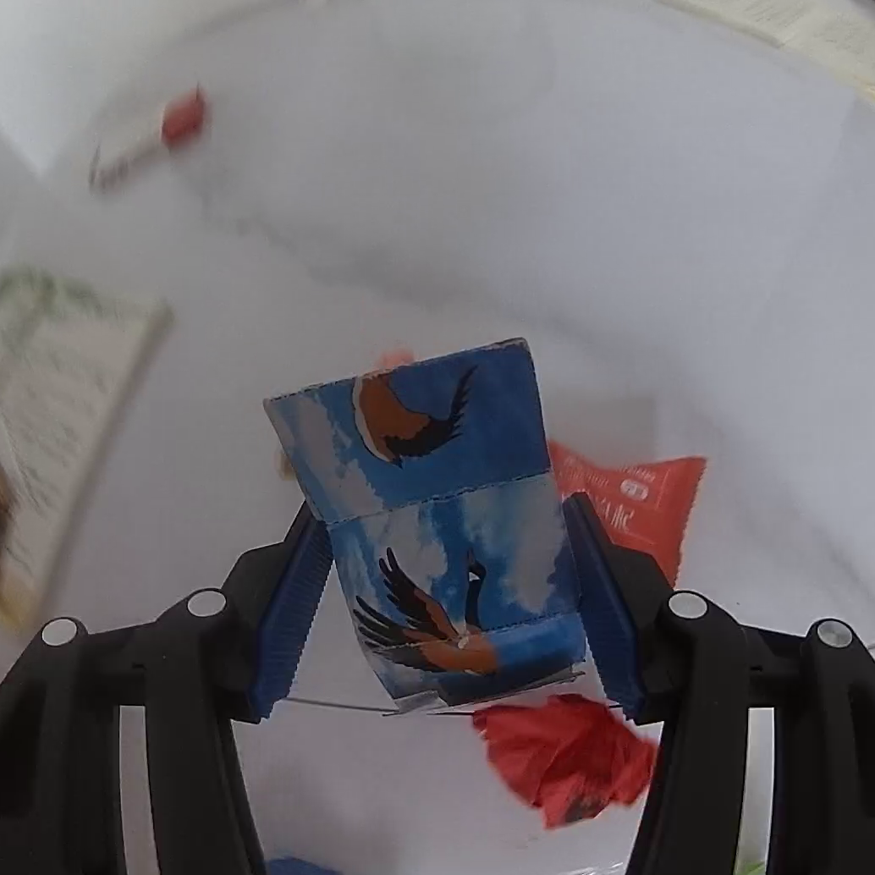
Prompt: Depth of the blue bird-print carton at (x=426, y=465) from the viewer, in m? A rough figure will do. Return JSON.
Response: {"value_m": 0.10}

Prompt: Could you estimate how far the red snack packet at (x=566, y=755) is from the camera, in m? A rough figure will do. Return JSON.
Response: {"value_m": 0.14}

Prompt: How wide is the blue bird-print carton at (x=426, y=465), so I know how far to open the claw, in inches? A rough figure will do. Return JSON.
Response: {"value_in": 2}

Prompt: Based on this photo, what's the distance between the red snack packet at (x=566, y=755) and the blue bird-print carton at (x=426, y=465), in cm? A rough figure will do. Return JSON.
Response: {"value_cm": 13}

